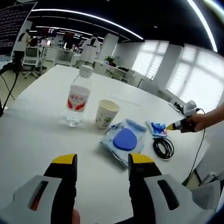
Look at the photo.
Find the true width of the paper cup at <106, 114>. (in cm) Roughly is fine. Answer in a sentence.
The paper cup at <106, 114> measures 6 cm across.

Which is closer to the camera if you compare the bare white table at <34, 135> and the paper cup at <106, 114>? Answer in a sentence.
The nearer to the camera, of the bare white table at <34, 135> and the paper cup at <106, 114>, is the bare white table.

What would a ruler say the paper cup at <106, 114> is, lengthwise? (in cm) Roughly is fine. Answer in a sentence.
In real life, the paper cup at <106, 114> is about 10 cm long.

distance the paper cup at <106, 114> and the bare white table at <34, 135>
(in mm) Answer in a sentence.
A string stretched from the paper cup at <106, 114> to the bare white table at <34, 135> would measure 214 mm.

